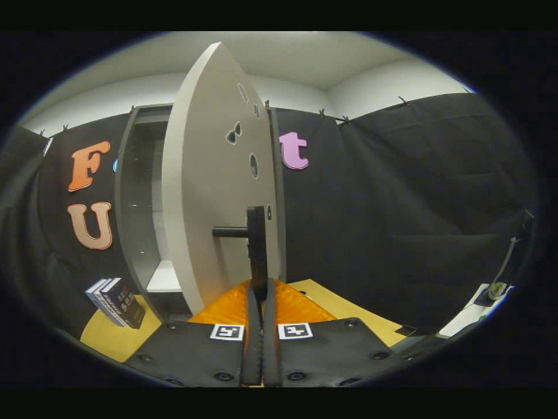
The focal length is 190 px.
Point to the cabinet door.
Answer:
(211, 192)

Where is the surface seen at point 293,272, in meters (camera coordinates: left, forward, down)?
(-0.097, 1.116, 0.445)

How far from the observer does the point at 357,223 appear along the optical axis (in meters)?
1.221

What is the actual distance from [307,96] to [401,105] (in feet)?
5.653

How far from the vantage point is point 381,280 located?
3.343 ft

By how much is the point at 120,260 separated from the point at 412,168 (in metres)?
1.704

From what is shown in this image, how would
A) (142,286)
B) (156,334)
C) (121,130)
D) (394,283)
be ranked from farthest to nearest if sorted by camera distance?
1. (394,283)
2. (121,130)
3. (142,286)
4. (156,334)

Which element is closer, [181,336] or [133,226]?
[181,336]

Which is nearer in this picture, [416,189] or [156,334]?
[156,334]

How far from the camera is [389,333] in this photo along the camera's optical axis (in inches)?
17.34

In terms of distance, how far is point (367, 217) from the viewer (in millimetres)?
1182

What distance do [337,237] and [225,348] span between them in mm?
1230

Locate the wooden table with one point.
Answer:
(115, 340)

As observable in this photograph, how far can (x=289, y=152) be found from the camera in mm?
1141

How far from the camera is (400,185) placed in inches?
39.07

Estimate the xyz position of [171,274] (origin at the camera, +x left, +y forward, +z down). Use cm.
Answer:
(33.9, 50.5, 23.9)

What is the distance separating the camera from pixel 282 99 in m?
2.039

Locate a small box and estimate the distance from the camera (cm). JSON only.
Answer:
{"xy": [117, 301], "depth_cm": 40.2}

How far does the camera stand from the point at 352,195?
125.9 centimetres

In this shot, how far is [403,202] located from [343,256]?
0.570 meters
